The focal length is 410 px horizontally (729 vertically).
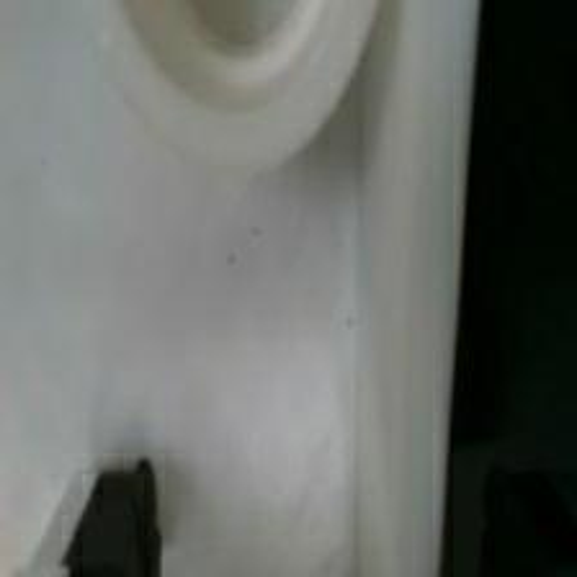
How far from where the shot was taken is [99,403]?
0.080 m

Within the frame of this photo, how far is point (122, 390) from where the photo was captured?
79mm

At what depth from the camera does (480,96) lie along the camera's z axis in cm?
6.7

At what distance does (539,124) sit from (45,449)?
9.7cm

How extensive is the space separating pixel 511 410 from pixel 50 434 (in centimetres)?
9.0

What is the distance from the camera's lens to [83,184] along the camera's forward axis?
0.230 feet

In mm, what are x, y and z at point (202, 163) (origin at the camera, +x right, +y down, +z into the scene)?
(-15, -11, 69)

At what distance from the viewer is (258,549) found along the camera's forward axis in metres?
0.089

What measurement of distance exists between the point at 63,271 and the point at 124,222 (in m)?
0.013

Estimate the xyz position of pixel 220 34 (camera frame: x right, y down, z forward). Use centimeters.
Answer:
(-1.1, -2.1, 6.1)

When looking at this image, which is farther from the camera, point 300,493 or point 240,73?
point 300,493

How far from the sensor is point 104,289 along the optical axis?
2.94 inches

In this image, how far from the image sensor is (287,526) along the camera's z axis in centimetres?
8.8

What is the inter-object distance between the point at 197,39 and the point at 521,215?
5.6 cm

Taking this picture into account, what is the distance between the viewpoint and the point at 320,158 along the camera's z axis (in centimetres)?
6.7

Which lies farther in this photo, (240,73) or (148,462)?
(148,462)

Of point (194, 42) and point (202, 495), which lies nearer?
point (194, 42)

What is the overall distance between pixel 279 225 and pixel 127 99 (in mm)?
28

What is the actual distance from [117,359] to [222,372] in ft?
0.065

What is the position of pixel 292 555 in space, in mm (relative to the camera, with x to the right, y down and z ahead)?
(0, 33, 89)

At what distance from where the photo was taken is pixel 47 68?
2.61 inches
